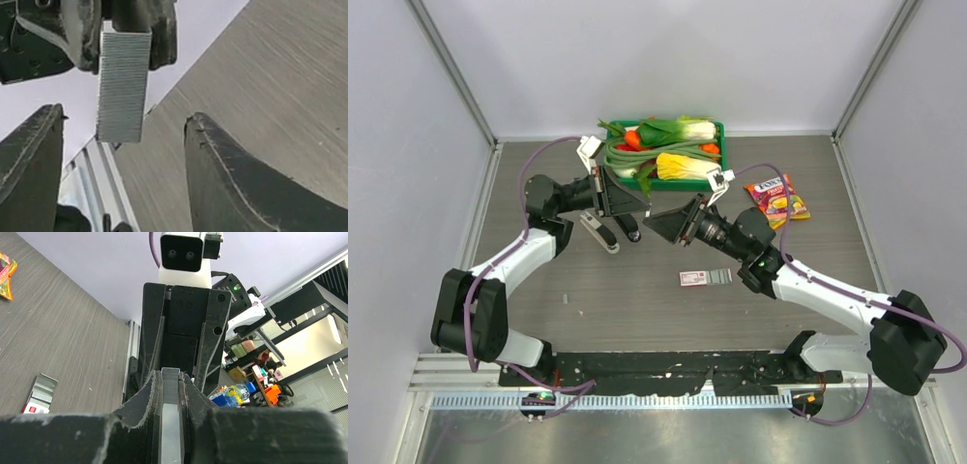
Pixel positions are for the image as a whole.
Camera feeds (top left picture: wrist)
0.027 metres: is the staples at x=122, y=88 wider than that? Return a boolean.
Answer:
false
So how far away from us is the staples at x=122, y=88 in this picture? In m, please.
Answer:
0.134 metres
